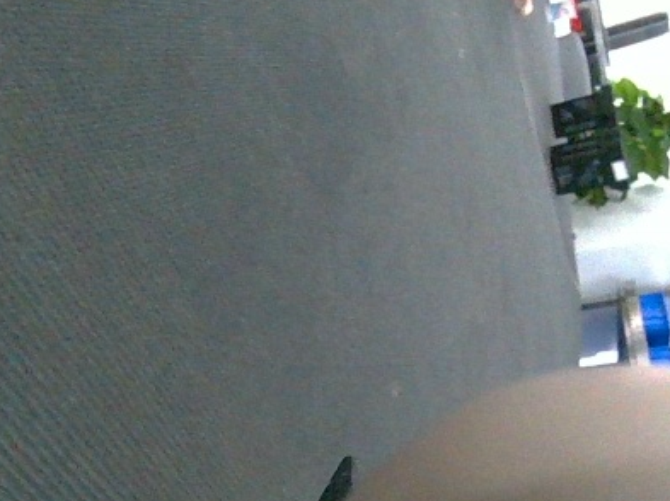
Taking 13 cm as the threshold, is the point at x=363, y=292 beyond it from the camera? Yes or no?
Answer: yes
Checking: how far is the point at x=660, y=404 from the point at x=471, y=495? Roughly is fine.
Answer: 2 cm
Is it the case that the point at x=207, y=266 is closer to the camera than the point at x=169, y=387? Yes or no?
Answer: no
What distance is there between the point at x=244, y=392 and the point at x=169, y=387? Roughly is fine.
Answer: 3 cm
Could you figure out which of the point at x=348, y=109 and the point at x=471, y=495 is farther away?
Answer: the point at x=348, y=109
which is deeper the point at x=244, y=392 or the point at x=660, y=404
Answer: the point at x=244, y=392
